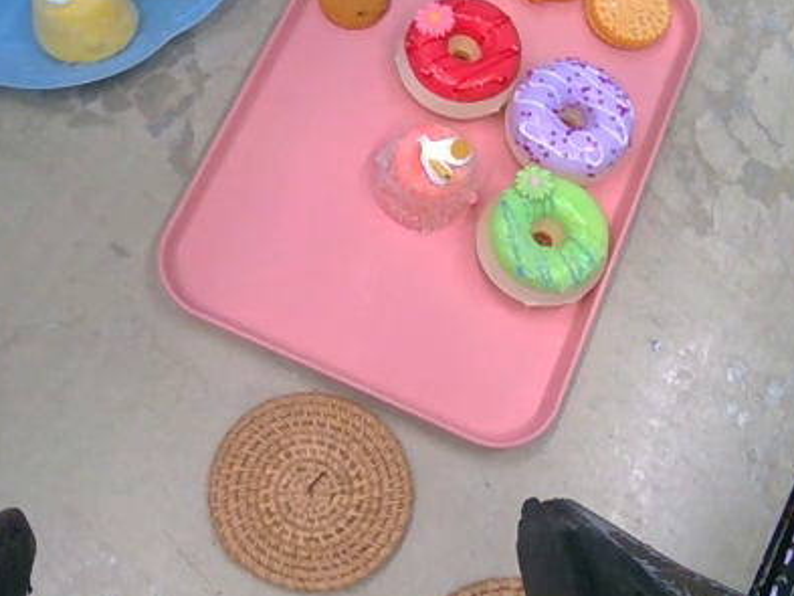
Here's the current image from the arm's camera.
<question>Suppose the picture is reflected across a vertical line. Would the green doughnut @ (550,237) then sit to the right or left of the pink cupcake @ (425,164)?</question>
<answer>left</answer>
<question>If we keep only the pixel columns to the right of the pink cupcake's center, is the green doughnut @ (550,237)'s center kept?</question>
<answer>yes</answer>
